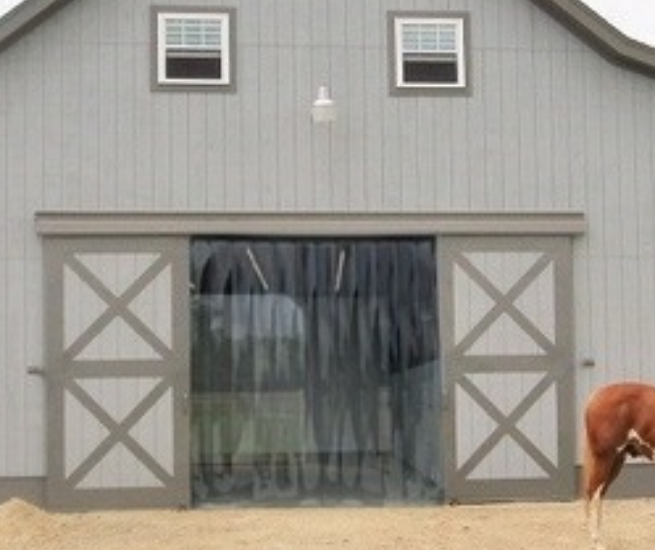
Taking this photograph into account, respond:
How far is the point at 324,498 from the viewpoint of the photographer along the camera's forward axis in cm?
1885

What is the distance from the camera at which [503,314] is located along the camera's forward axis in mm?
18489

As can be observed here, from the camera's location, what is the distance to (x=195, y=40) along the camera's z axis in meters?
18.0

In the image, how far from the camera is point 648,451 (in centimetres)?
1375

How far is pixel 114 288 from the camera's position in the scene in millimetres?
17695

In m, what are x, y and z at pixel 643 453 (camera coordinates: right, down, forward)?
(2.59, 1.47, 13.82)

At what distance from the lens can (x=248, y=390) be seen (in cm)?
1963

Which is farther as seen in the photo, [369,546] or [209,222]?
[209,222]

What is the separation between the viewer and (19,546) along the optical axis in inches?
574

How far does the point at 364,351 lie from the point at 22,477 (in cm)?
465

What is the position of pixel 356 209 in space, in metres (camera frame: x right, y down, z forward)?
(0.32, -0.72, 18.25)

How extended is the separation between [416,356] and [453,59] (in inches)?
136

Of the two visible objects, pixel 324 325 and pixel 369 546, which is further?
pixel 324 325

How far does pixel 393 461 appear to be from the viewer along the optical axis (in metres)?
19.7

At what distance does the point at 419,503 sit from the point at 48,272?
4818mm

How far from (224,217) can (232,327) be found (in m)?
1.96

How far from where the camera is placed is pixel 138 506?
57.8ft

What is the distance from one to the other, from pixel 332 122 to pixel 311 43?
901 mm

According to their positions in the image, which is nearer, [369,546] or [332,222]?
[369,546]

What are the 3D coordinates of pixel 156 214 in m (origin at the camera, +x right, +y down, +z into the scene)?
(-1.84, -0.65, 17.82)

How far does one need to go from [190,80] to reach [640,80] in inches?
200
